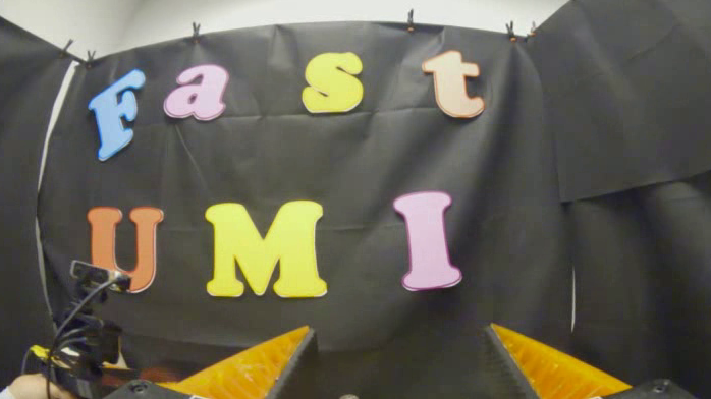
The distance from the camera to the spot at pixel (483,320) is 836 millimeters.
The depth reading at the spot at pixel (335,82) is 994 millimeters.
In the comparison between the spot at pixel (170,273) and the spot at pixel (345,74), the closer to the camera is the spot at pixel (170,273).
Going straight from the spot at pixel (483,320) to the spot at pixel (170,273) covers 928 millimeters.
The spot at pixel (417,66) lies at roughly 1017 millimeters from the camera.
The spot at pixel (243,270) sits 873 millimeters from the camera.
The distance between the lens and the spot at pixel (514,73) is 1003 millimeters.
